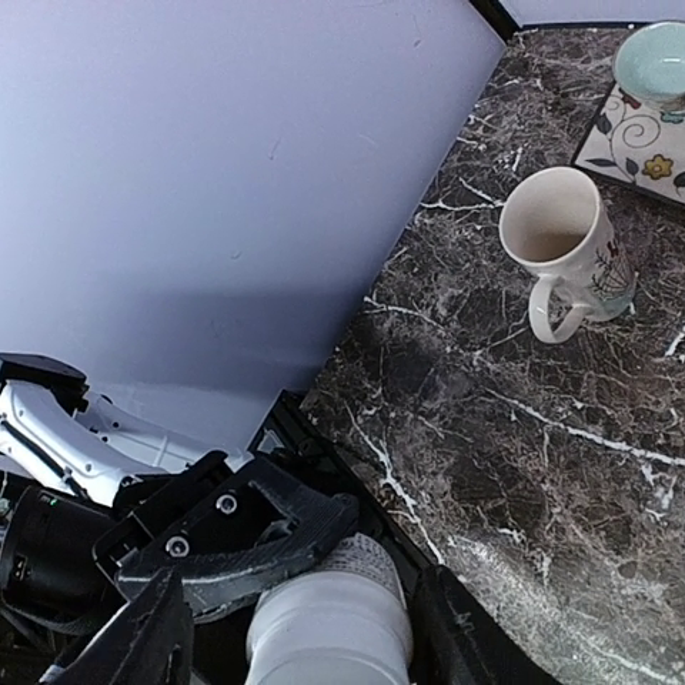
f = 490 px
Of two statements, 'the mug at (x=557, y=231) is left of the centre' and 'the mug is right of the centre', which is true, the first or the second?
the second
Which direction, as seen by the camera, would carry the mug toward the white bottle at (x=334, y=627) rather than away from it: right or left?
left
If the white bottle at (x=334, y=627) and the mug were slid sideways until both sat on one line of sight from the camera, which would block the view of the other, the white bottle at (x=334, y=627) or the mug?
the white bottle
